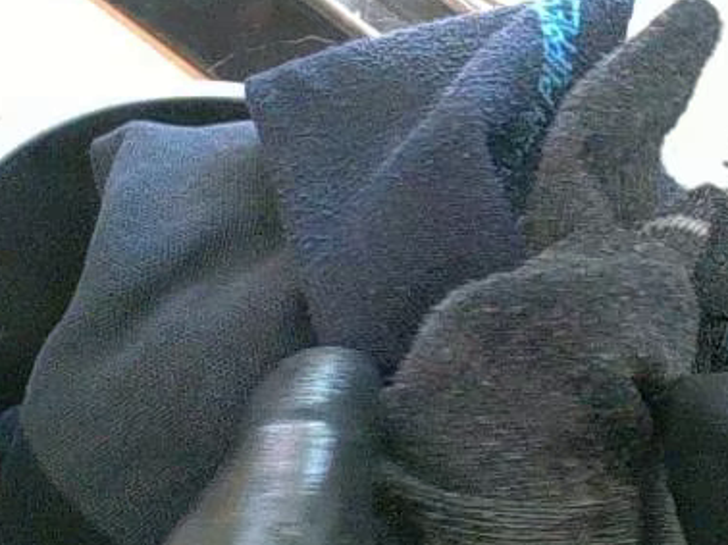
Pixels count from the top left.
Straight-line distance, pixel <549, 141> to the dark grey garment located at <557, 370>: 4 cm.
Looking through the camera, the dark grey garment located at <557, 370> is about 9 cm away.
Seen from the camera, pixel <420, 287> lies at a depth of 11 cm.
Measured point to point, pixel <451, 24> and pixel <420, 287> are 6 cm apart.
Seen from the camera, pixel <451, 24> lies further off than pixel <694, 534> by about 6 cm.
Judging by eye, pixel <549, 141> is 11 cm from the camera.
